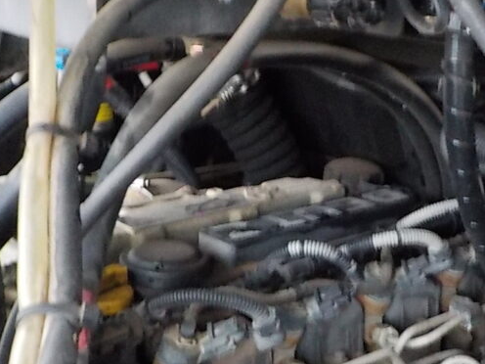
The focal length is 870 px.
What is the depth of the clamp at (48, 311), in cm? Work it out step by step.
Edges: (17, 312), (82, 315)
Real size ≈ 4.3 cm
Size in the image = √((82 − 17)² + (315 − 312)²) = 65 px
Distance from the camera = focal length × real size / size in the image = 870 × 4.3 / 65 = 57.6 cm
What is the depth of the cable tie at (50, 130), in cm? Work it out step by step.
Edges: (27, 127), (81, 134)
Real size ≈ 3.8 cm
Size in the image = √((81 − 27)² + (134 − 127)²) = 54 px
Distance from the camera = focal length × real size / size in the image = 870 × 3.8 / 54 = 61.2 cm
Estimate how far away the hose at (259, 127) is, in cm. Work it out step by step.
Edges: (238, 93), (290, 177)
Real size ≈ 11.1 cm
Size in the image = √((290 − 238)² + (177 − 93)²) = 99 px
Distance from the camera = focal length × real size / size in the image = 870 × 11.1 / 99 = 97.5 cm
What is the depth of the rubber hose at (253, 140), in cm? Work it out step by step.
Edges: (238, 94), (289, 176)
Real size ≈ 11.0 cm
Size in the image = √((289 − 238)² + (176 − 94)²) = 97 px
Distance from the camera = focal length × real size / size in the image = 870 × 11.0 / 97 = 98.7 cm
